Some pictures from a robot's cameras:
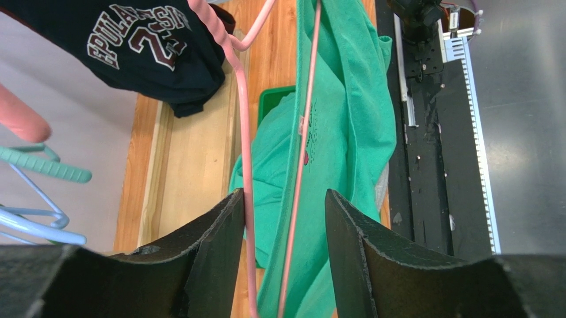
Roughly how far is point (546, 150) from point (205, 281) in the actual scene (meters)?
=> I get 0.604 m.
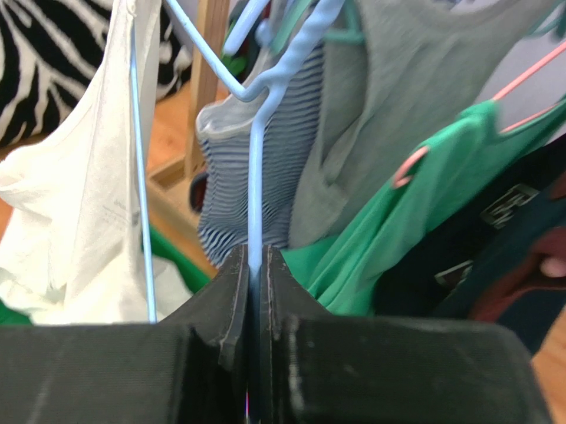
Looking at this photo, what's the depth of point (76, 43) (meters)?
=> About 0.627 m.
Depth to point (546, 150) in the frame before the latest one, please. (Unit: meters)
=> 0.472 m from the camera.
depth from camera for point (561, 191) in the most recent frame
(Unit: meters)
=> Point (561, 191) in the most recent frame sits about 0.280 m away.
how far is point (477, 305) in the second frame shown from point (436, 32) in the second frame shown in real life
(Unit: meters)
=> My estimate is 0.233 m.
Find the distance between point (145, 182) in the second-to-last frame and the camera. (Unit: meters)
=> The depth is 0.778 m.
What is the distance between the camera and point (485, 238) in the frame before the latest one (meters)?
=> 0.473 m.
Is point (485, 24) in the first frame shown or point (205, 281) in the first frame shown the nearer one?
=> Closer: point (205, 281) in the first frame shown
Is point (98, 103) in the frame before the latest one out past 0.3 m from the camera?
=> Yep.
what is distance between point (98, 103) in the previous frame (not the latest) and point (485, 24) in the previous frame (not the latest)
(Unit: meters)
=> Straight line: 0.919 m.
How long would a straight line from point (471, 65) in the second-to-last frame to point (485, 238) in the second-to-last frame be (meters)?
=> 0.324 m or so.
